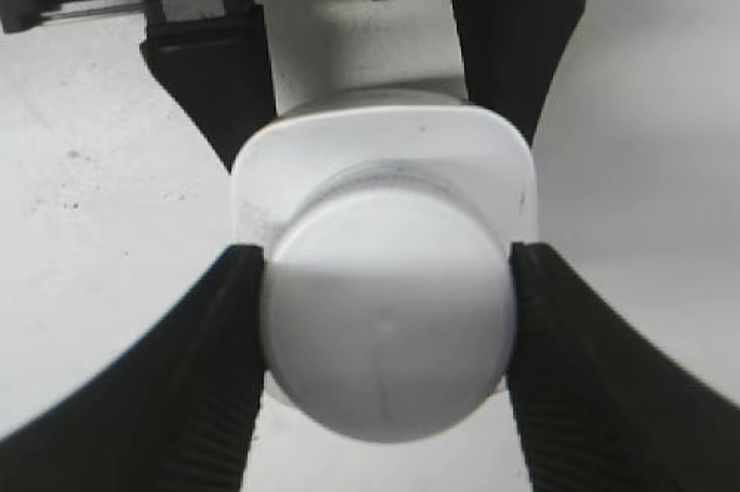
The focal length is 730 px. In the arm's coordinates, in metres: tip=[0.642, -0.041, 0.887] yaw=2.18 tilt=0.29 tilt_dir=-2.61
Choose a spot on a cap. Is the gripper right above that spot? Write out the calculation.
Cap: at (386, 331)
Going straight down, the gripper lands at: (389, 301)
Offset right in the image ≈ -0.001 m
Offset up in the image ≈ 0.004 m
Image right, in the arm's axes = (cos(yaw), sin(yaw)) = (cos(2.18), sin(2.18)) = (-0.572, 0.820)
Image up, in the arm's axes = (-sin(yaw), cos(yaw)) = (-0.820, -0.572)
Move = offset right × image right + offset up × image up = -0.001 × (-0.572, 0.820) + 0.004 × (-0.820, -0.572) = (-0.003, -0.003) m
Target = tip + move = (0.642, -0.041) + (-0.003, -0.003) = (0.639, -0.044) m
Length of the move = √((-0.003)² + (-0.003)²) = 0.004 m
Lined up (within 0.02 m)? 0.004 < 0.02, so yes
